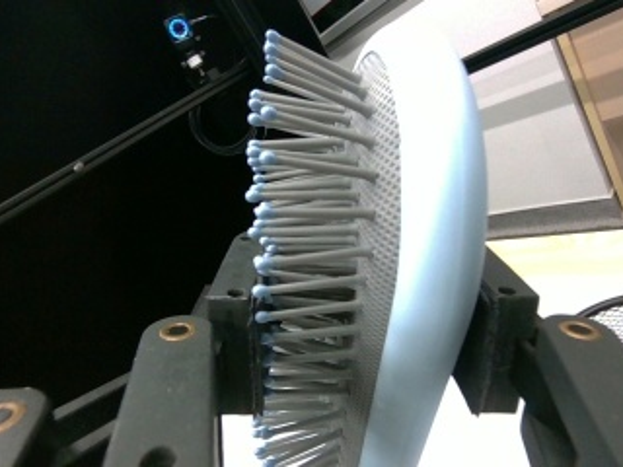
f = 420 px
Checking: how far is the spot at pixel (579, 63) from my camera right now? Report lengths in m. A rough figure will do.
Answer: 1.16 m.
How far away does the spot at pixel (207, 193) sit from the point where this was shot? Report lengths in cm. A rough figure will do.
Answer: Roughly 142 cm from the viewpoint.
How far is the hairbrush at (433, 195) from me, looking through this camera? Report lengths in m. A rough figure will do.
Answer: Its depth is about 0.07 m.
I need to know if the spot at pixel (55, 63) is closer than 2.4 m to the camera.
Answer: Yep
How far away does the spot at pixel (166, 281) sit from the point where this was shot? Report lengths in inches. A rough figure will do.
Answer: About 52 in from the camera.
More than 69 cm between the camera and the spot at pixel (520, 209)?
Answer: Yep
